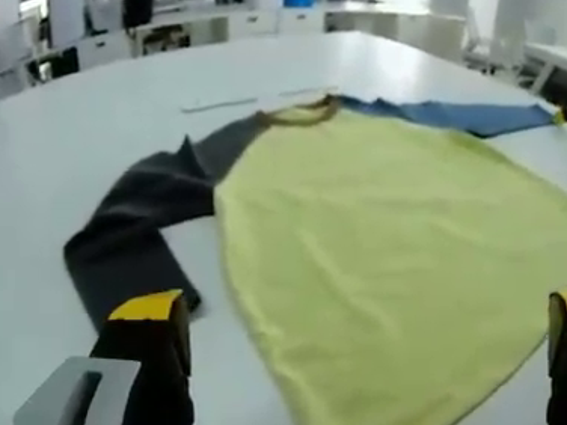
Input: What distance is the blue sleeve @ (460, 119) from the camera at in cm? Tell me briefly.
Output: Close to 42.5cm.
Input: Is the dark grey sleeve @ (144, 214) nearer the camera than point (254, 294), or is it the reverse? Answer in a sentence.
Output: Point (254, 294) is closer to the camera.
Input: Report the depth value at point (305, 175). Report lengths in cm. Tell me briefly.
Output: 33.0cm.
